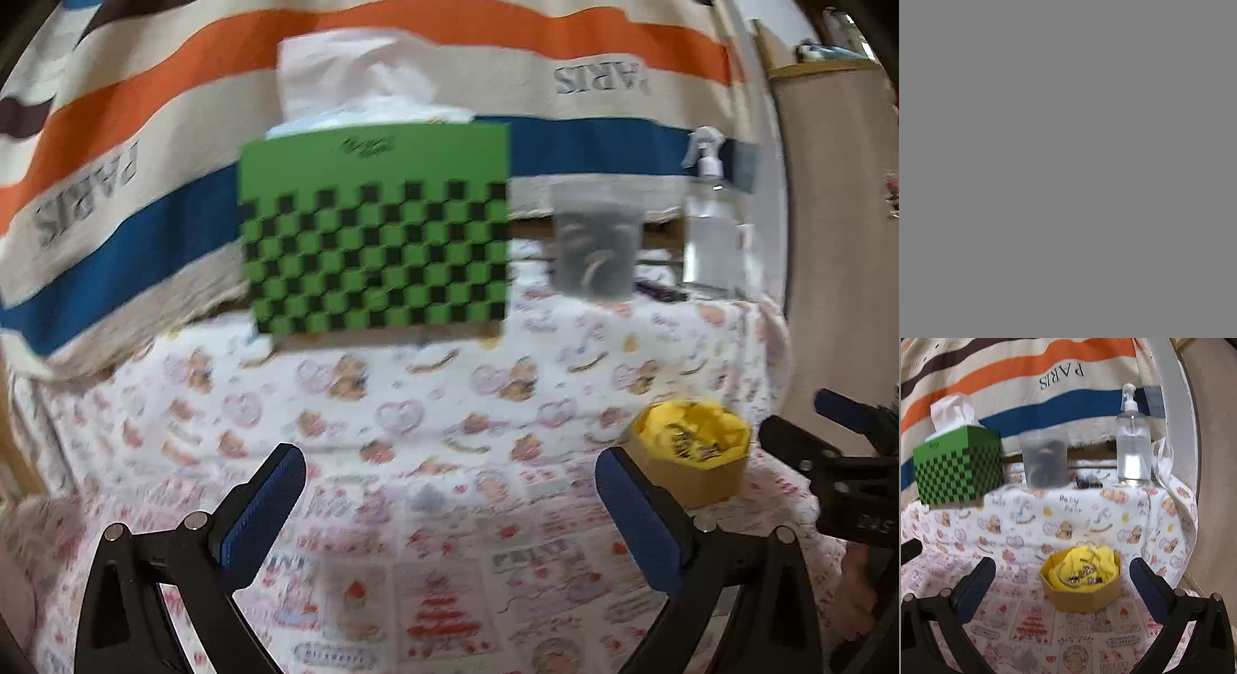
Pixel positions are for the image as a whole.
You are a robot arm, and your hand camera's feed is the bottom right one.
- the brown octagonal cardboard box near (1081, 598) distance from point (991, 505) (inches): 8.4
- larger camera distance point (1045, 581) or the brown octagonal cardboard box near (1081, 598): point (1045, 581)
- the green checkered tissue box near (958, 470) depth from viewpoint (inches): 8.6
- depth of point (1153, 551) (inches): 9.9
- farthest of the translucent cup near (1045, 459) and point (1013, 417): point (1013, 417)
- closer to viewer point (1026, 597) vs point (1156, 484): point (1026, 597)
- Euclidean point (1156, 484)–the translucent cup near (1045, 459) (inches): 8.2
- point (1153, 551)–the green checkered tissue box near (958, 470) distance (inches): 14.6
